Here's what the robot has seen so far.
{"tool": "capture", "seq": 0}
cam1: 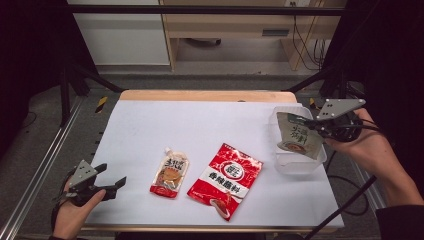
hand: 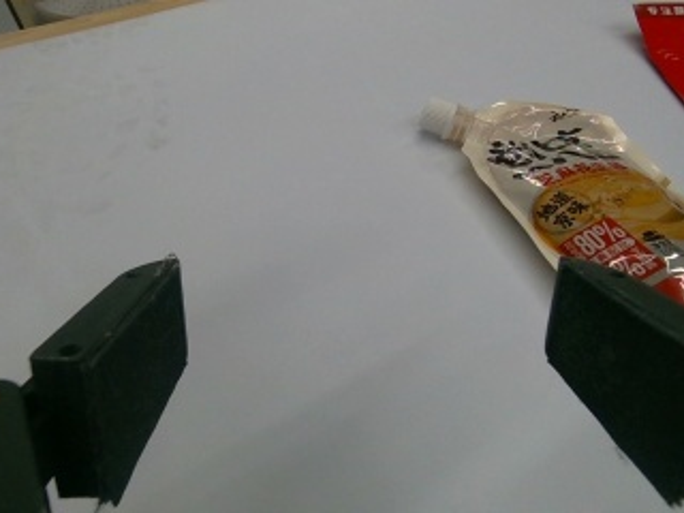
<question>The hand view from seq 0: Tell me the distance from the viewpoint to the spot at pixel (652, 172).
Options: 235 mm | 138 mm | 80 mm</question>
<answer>235 mm</answer>
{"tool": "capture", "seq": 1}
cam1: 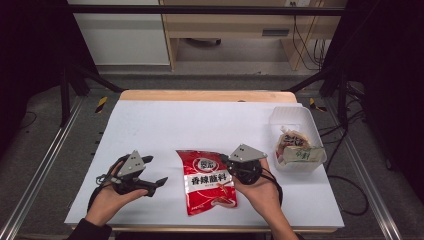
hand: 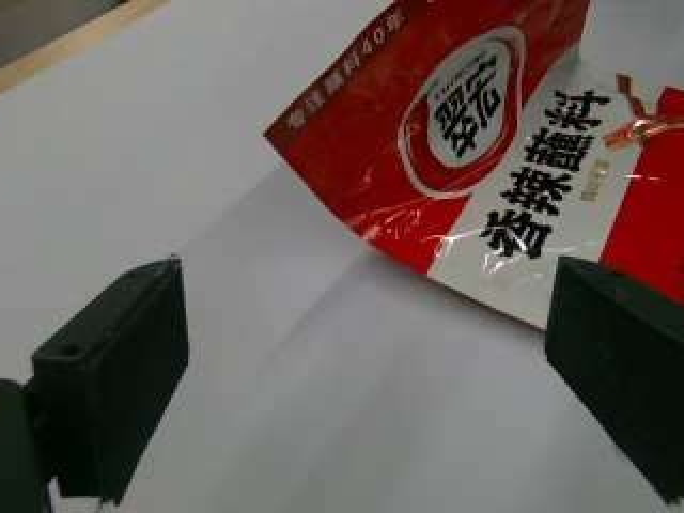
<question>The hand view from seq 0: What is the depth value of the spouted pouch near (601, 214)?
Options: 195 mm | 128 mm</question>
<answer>195 mm</answer>
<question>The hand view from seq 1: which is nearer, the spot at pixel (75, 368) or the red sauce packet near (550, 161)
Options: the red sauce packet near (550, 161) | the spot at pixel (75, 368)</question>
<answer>the spot at pixel (75, 368)</answer>
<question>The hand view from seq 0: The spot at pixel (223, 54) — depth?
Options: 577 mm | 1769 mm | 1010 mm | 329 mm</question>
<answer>329 mm</answer>
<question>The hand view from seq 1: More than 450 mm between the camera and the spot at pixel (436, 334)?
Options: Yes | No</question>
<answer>No</answer>
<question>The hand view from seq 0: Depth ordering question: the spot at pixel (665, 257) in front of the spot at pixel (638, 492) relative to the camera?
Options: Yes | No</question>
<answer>No</answer>
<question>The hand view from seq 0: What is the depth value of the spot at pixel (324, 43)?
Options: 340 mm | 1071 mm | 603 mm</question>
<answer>340 mm</answer>
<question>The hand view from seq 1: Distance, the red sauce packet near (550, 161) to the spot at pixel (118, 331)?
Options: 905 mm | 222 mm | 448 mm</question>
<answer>222 mm</answer>
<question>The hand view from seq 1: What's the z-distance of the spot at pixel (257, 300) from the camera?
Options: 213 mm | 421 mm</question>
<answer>213 mm</answer>
